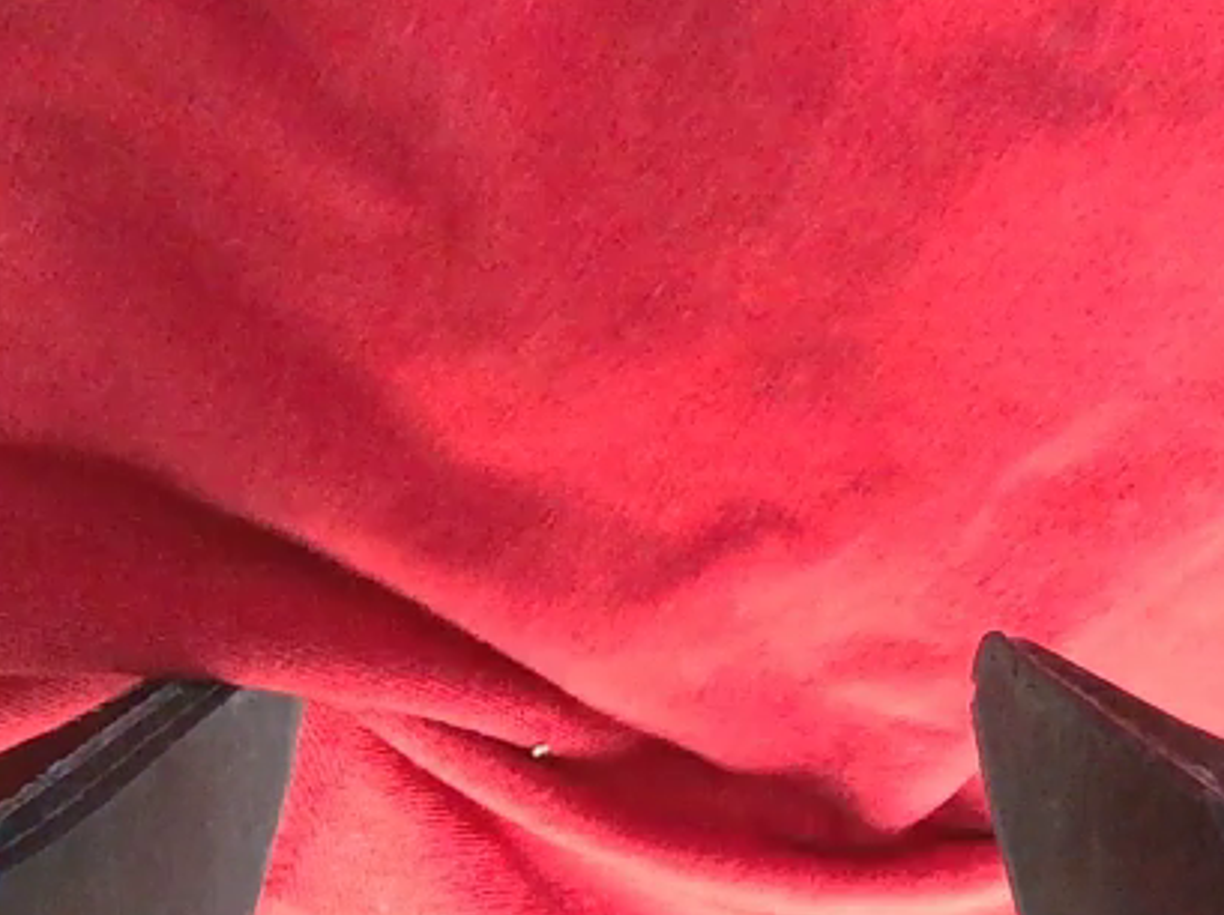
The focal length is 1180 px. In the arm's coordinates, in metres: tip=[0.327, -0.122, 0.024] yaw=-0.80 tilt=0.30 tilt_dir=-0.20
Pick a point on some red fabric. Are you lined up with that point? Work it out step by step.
Red fabric: at (573, 273)
Where the gripper would land: (623, 625)
Offset right in the image ≈ -0.004 m
Offset up in the image ≈ 0.049 m
Image right, in the arm's axes = (cos(yaw), sin(yaw)) = (cos(-0.80), sin(-0.80)) = (0.697, -0.717)
Image up, in the arm's axes = (-sin(yaw), cos(yaw)) = (0.717, 0.697)
Move = offset right · image right + offset up · image up = -0.004 · (0.697, -0.717) + 0.049 · (0.717, 0.697) = (0.032, 0.037) m
Target = tip + move = (0.327, -0.122) + (0.032, 0.037) = (0.359, -0.085) m
Length of the move = √(0.032² + 0.037²) = 0.049 m
Lined up (within 0.02 m)? 0.049 ≥ 0.02, so no
